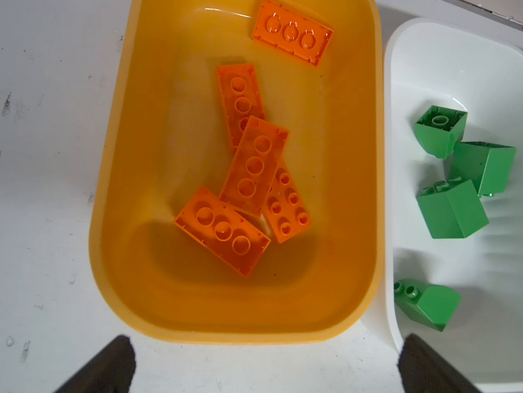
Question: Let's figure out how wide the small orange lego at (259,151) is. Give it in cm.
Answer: My estimate is 3.1 centimetres.

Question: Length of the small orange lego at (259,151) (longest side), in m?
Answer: I'd guess 0.063 metres.

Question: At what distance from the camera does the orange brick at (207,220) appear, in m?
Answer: Close to 0.200 metres.

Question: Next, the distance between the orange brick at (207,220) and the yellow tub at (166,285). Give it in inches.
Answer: They're about 2.0 inches apart.

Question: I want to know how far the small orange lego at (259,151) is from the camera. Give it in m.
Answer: Somewhere near 0.199 metres.

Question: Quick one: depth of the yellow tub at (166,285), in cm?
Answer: 19.2 centimetres or so.

